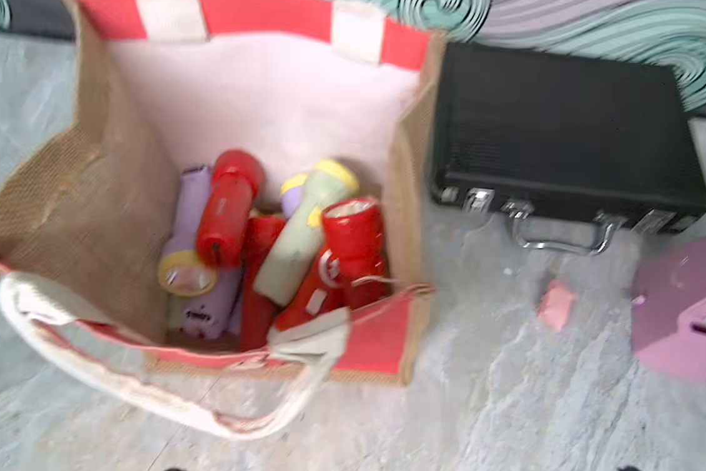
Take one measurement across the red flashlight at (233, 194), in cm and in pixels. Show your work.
Real size ≈ 10.4 cm
Edges: (215, 266), (244, 151)
Size in the image = √((244 - 215)² + (266 - 151)²) = 119 px
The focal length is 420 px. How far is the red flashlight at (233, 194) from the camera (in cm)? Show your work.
Depth = focal length × real size / size in the image = 420 × 10.4 / 119 = 36.7 cm
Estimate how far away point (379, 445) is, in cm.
39.0
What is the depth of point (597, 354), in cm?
44.2
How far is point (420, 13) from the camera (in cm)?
55.4
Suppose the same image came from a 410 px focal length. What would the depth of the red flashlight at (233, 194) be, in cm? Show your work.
Depth = focal length × real size / size in the image = 410 × 10.4 / 119 = 35.8 cm
